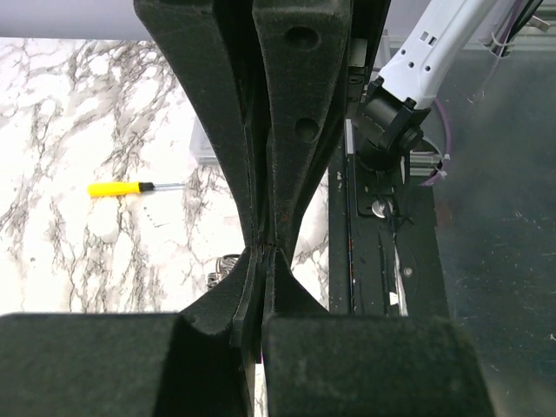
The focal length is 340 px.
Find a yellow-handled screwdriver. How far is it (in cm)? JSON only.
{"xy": [101, 188], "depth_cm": 50.6}
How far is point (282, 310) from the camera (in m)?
0.079
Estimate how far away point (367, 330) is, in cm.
3.3
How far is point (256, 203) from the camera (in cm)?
13.4
